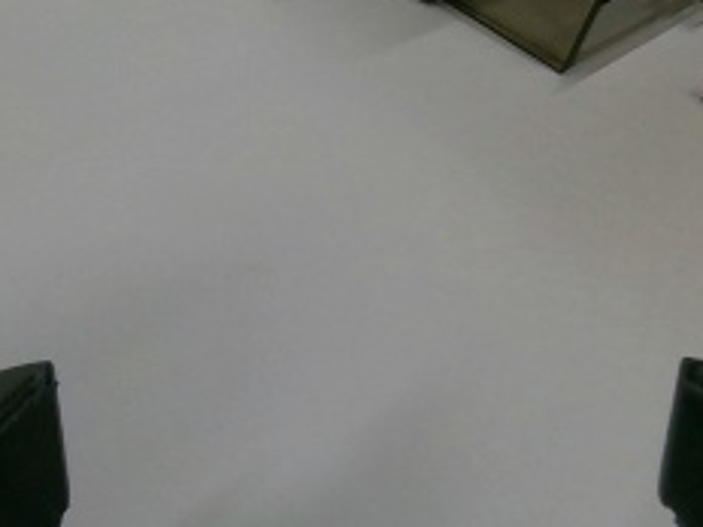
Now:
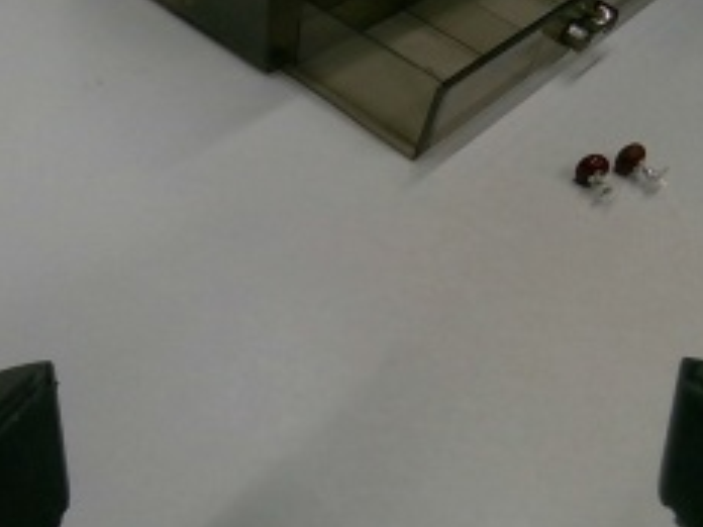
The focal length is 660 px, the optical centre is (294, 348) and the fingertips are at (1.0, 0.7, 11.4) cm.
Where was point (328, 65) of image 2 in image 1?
out of view
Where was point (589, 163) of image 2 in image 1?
out of view
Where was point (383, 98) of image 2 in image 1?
[534, 25]
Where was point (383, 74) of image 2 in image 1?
[535, 5]
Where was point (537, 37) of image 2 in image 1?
out of view
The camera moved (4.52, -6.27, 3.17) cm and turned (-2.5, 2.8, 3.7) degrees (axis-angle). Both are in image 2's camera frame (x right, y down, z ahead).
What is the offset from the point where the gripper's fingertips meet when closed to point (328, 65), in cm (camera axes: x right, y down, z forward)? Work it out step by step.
Match in image 1: out of view, so can't triangulate
Depth by eye ≈ 24.4 cm
Right of the camera = (x − centre x) × depth ÷ focal length = (328 − 294) × 24.4 ÷ 660 = 1.3 cm
Down from the camera = (y − centre y) × depth ÷ focal length = (65 − 348) × 24.4 ÷ 660 = -10.5 cm
Offset = (right, down, depth) − fingertips = (1.3, -10.5, 24.4) − (1.0, 0.7, 11.4) = (0.3, -11.2, 13.0) cm
Between the fingers? no
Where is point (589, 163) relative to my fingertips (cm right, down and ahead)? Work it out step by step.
Match in image 1: out of view, so can't triangulate
Depth by eye ≈ 23.2 cm
Right of the camera ≈ 10.5 cm
Down from the camera ≈ -6.6 cm
Offset = (right, down, depth) − fingertips = (10.5, -6.6, 23.2) − (1.0, 0.7, 11.4) = (9.5, -7.3, 11.8) cm
Between the fingers? no
